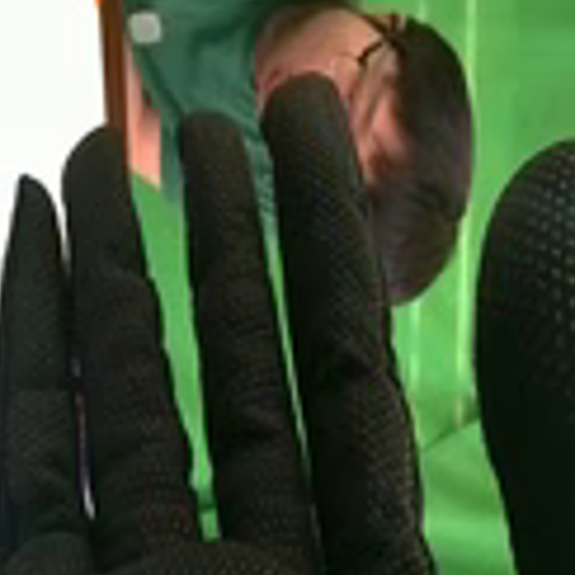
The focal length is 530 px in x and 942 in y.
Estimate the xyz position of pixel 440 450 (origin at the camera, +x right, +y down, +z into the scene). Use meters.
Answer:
(0.387, 0.236, 1.418)

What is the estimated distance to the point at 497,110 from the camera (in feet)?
4.35

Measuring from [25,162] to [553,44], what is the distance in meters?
1.28

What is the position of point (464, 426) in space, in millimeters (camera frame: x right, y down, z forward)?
(441, 200, 1408)

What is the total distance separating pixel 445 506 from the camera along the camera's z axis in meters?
1.43

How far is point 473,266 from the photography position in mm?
1358

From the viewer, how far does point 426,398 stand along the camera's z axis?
4.611 feet

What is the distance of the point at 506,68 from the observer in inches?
51.83

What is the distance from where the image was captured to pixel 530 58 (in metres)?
1.31

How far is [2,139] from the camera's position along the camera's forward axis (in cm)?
29.2

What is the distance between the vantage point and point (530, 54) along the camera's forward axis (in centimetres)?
131.1

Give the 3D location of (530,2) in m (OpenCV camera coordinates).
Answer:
(0.549, -0.367, 1.302)

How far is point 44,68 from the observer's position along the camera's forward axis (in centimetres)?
34.0
